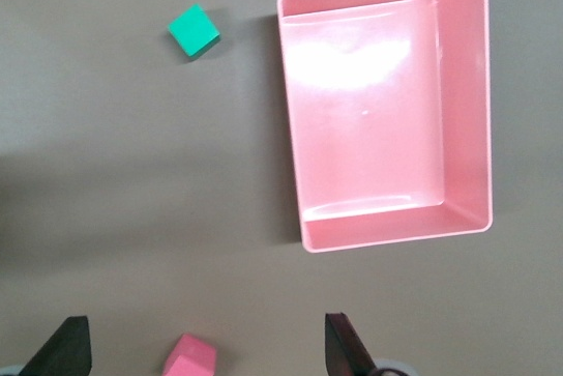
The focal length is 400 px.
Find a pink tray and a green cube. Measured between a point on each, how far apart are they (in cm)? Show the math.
Pink tray: at (387, 54), depth ≈ 55.6 cm
Green cube: at (194, 30), depth ≈ 51.3 cm
Difference across the image ≈ 26.6 cm
Depth difference = 55.6 - 51.3 = 4.3 cm
Distance = sqrt(difference across the image^2 + depth difference^2) = sqrt(26.6^2 + 4.3^2) = 26.9 cm
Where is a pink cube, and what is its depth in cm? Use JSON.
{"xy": [188, 370], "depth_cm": 59.1}
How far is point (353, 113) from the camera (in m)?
0.573
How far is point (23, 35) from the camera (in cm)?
56.0
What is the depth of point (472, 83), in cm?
49.8
